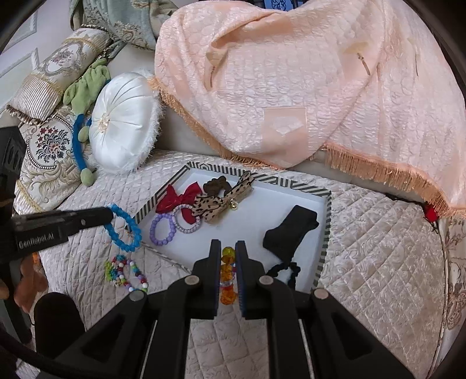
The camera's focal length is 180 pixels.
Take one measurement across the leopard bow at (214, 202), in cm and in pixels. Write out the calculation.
Actual size ≈ 12.9 cm
Edge pixels: (192, 214), (251, 185)
Apparent size = √((251 − 192)² + (214 − 185)²) = 66 px
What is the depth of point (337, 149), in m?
0.306
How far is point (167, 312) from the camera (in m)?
0.055
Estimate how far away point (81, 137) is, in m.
0.534
